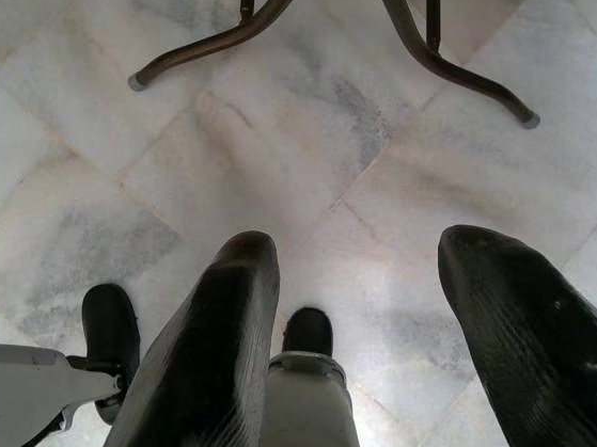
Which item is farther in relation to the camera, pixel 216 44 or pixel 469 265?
pixel 216 44

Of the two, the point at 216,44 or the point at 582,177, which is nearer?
the point at 216,44

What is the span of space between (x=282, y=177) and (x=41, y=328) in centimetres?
42.2

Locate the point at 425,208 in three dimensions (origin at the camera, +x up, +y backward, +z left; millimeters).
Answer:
(23, -665, -199)

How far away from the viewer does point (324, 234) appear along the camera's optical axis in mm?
662

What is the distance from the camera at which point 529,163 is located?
0.675 m

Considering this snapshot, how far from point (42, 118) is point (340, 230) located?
0.507m

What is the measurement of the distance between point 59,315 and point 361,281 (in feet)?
1.487

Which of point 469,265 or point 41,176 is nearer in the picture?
point 469,265

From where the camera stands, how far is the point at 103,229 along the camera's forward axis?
26.33 inches

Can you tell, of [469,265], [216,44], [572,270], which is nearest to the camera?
[469,265]

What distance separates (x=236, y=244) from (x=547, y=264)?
6.0 cm

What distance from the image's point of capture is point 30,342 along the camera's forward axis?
650 millimetres

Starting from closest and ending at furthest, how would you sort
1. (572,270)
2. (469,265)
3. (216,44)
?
(469,265) < (216,44) < (572,270)

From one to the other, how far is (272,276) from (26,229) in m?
0.707

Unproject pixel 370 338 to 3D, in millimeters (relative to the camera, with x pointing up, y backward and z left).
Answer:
(-171, -638, -107)

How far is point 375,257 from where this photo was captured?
65.5cm

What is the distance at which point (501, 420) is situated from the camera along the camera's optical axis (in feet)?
0.248

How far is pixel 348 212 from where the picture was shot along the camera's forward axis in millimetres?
665

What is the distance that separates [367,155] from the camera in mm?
676

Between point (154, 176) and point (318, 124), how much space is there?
0.890ft

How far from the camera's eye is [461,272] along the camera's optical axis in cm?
8.7

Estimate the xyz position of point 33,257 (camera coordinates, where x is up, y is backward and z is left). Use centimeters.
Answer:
(-5.1, -66.6, 40.0)
